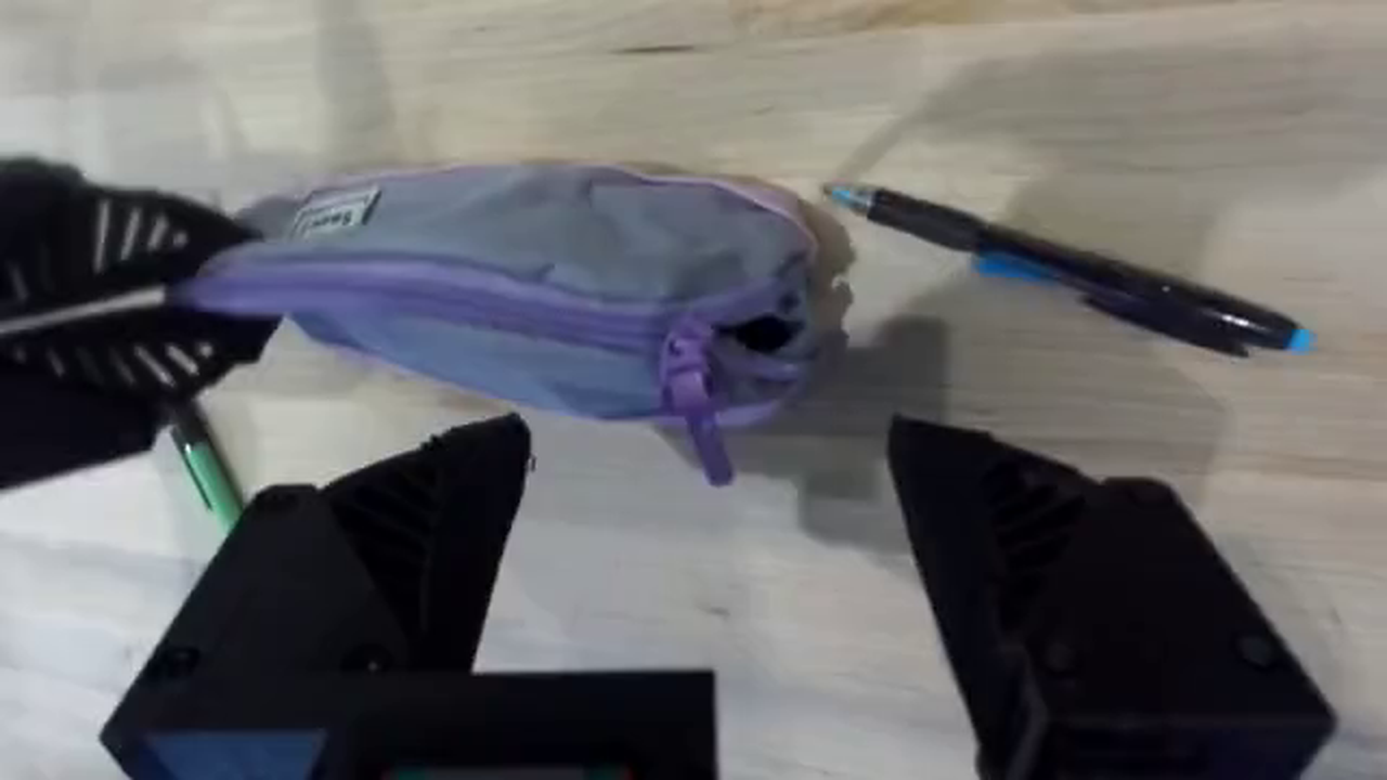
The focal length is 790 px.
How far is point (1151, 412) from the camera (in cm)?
25.2
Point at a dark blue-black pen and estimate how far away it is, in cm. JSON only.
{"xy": [1063, 269], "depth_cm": 24.6}
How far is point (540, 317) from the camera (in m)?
0.211
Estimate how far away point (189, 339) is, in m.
0.249
